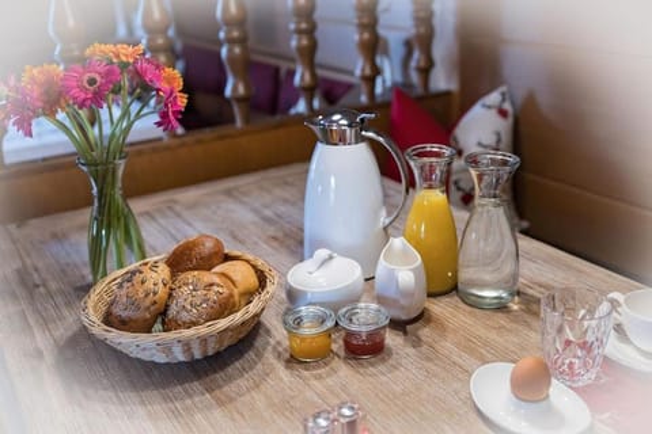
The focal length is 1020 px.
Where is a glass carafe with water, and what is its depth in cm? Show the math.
Location: (489, 235)
Edges: (486, 307), (492, 151)
Size in pixels = sqrt((492 - 486)^2 + (307 - 151)^2) = 156 px
Actual size ≈ 22.2 cm
Distance from the camera = focal length * actual size / size in pixels = 1020 * 22.2 / 156 = 145.2 cm
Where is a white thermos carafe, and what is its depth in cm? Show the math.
Location: (348, 190)
Edges: (345, 109), (366, 277)
Size in pixels = sqrt((366 - 345)^2 + (277 - 109)^2) = 169 px
Actual size ≈ 25.1 cm
Distance from the camera = focal length * actual size / size in pixels = 1020 * 25.1 / 169 = 151.5 cm
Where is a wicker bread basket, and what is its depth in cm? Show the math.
Location: (178, 338)
Edges: (88, 331), (264, 309)
Size in pixels = sqrt((264 - 88)^2 + (331 - 309)^2) = 177 px
Actual size ≈ 22.6 cm
Distance from the camera = focal length * actual size / size in pixels = 1020 * 22.6 / 177 = 130.2 cm
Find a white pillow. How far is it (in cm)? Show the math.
Location: (481, 137)
Edges: (469, 209), (495, 90)
Size in pixels = sqrt((495 - 469)^2 + (209 - 90)^2) = 122 px
Actual size ≈ 27.1 cm
Distance from the camera = focal length * actual size / size in pixels = 1020 * 27.1 / 122 = 226.6 cm
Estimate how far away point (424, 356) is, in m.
1.344
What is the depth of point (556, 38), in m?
2.110
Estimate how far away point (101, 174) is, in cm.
148.3
